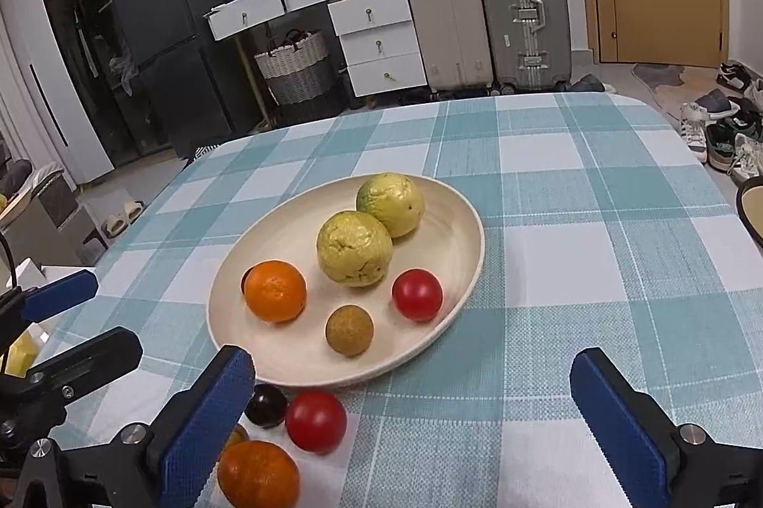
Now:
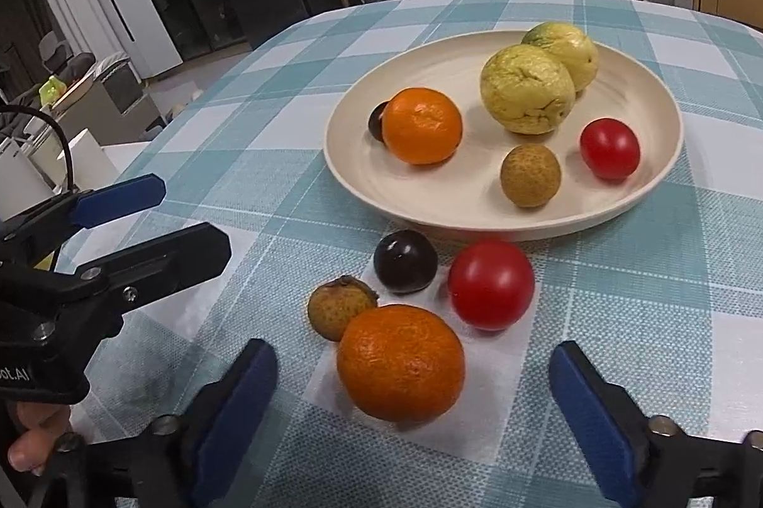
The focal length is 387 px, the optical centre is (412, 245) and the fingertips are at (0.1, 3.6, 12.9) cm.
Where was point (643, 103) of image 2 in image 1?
[464, 233]
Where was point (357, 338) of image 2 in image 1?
[226, 463]
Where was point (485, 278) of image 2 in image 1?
[306, 420]
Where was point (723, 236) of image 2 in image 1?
[526, 350]
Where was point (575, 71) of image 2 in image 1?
[395, 223]
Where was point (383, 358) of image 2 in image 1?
[239, 477]
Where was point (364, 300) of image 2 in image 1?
[235, 436]
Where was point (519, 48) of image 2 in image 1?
[340, 218]
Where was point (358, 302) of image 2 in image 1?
[231, 438]
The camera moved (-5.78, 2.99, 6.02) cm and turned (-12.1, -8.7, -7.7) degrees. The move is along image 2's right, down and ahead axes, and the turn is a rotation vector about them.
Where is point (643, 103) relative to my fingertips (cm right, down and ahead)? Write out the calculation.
Match in image 1: (464, 233)
Lens distortion: too large to triangulate
Estimated depth ≈ 18.6 cm
Right of the camera ≈ 13.6 cm
Down from the camera ≈ -8.4 cm
From the fingertips = (right, down, depth) - fingertips = (13.6, -8.4, 18.6) - (0.1, 3.6, 12.9) = (13.5, -12.0, 5.7) cm
Would the fingertips close on that exact spot? no
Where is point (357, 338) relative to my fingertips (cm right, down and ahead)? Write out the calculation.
Match in image 1: (226, 463)
Lens distortion: too large to triangulate
Estimated depth ≈ 11.1 cm
Right of the camera = (x - centre x) × depth / focal length = (357 - 412) × 11.1 / 387 = -1.6 cm
Down from the camera = (y - centre y) × depth / focal length = (338 - 245) × 11.1 / 387 = 2.7 cm
From the fingertips = (right, down, depth) - fingertips = (-1.6, 2.7, 11.1) - (0.1, 3.6, 12.9) = (-1.7, -0.9, -1.8) cm
Would the fingertips close on that exact spot? maybe
